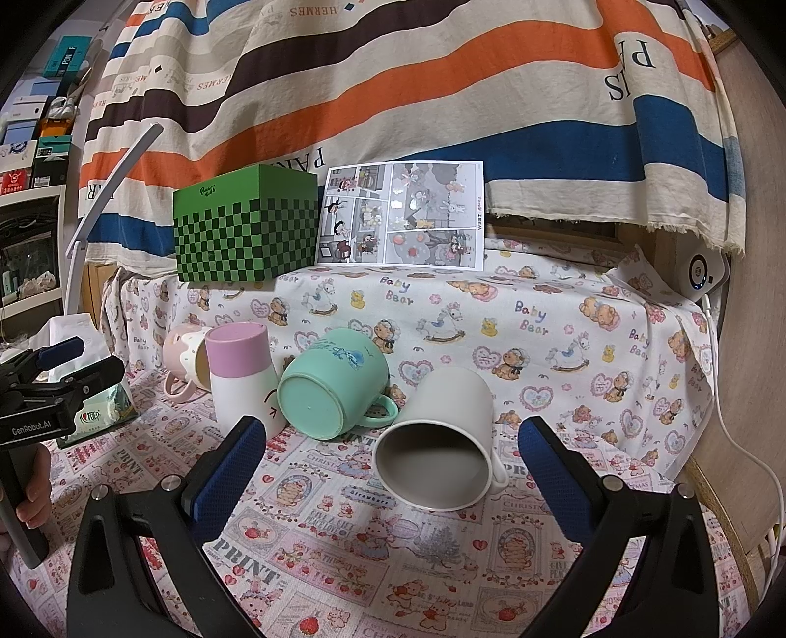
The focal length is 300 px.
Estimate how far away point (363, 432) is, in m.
0.296
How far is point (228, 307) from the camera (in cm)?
35.3
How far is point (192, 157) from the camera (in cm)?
36.9
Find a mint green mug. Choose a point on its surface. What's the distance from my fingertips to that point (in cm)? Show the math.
Where the fingertips would meet: pixel (395, 414), depth ≈ 12.9 cm
Mint green mug: pixel (334, 383), depth ≈ 24.9 cm
Forward = object depth - fingertip depth = 24.9 - 12.9 = 12.0 cm
Right of the fingertips ≈ -5.0 cm
Down from the fingertips ≈ 0.8 cm
Distance = √(forward² + right² + down²) = √(12.0² + (-5.0)² + 0.8²) = 13.0 cm
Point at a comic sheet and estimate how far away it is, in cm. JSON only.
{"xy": [403, 216], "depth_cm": 37.8}
